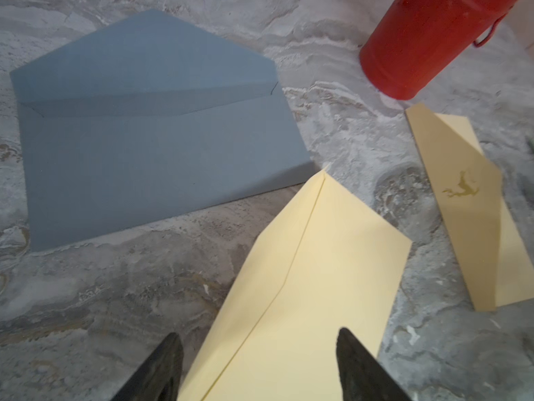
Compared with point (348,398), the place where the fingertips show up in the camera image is higher.
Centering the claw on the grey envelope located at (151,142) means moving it 8.7 cm to the left and 4.9 cm up.
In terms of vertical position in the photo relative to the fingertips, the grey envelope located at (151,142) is further up.
